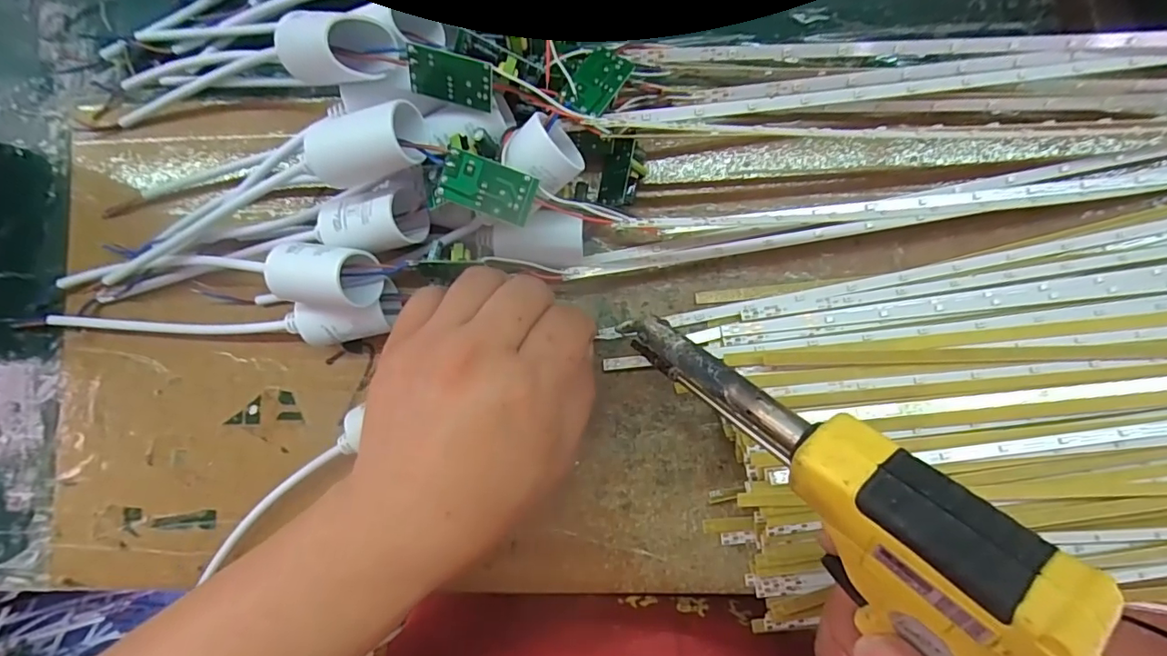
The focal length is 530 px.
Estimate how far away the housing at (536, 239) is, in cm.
26.3
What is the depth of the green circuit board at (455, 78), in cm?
21.4
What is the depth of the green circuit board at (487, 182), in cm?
21.6
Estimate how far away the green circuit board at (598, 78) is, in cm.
23.9
